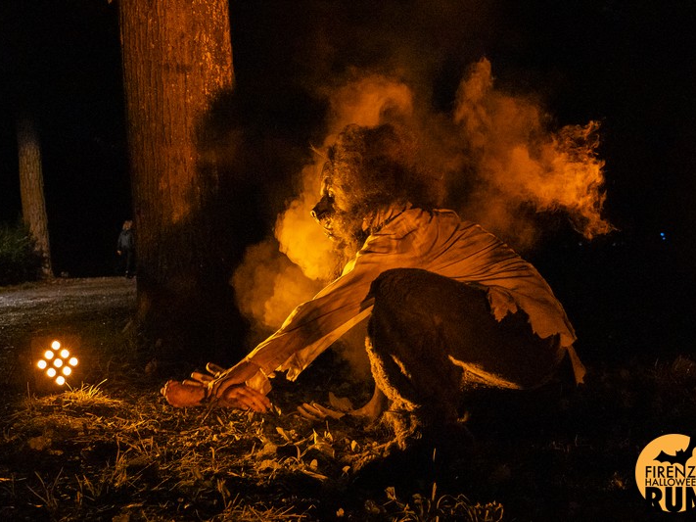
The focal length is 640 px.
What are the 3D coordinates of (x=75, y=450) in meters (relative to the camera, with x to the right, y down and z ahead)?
(-1.33, 0.93, 3.13)

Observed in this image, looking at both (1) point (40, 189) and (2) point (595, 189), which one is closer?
(2) point (595, 189)

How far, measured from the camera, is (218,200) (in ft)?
16.5

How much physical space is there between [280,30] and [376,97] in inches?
112

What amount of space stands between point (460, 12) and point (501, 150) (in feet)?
8.50

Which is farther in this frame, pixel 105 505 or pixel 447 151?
pixel 447 151

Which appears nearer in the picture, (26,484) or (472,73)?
(26,484)

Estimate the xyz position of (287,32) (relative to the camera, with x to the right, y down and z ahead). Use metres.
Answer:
(-0.62, -2.35, 6.62)

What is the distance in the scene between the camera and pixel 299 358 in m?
3.23

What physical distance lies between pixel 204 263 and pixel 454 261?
2357 mm

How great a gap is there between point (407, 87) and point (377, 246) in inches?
74.4

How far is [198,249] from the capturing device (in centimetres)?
497

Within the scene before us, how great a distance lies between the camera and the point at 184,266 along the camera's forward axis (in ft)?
16.2

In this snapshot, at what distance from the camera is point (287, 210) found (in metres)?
4.57

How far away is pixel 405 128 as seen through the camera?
145 inches

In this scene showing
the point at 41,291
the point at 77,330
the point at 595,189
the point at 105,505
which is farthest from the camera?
the point at 41,291

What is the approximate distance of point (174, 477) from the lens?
2.88m

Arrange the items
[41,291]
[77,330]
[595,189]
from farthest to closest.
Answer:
[41,291]
[77,330]
[595,189]

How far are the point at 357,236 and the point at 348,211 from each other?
0.15 meters

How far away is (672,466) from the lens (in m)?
2.96

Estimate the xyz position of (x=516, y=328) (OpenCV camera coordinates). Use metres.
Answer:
(0.79, 0.32, 3.03)

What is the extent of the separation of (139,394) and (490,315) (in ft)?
7.74

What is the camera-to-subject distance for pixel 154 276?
16.5 ft
